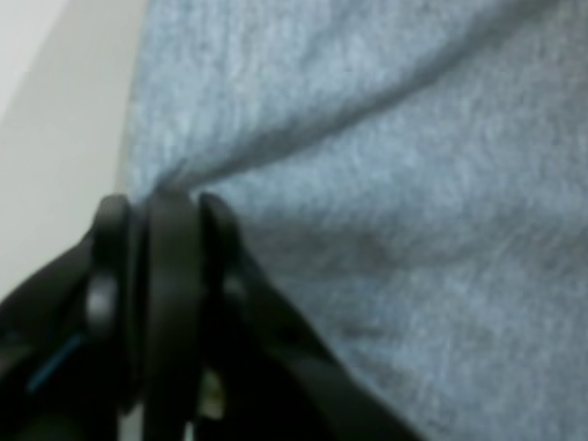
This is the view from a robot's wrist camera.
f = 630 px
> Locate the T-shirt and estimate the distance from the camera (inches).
(548, 139), 8 inches
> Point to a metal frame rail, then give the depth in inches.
no metal frame rail visible
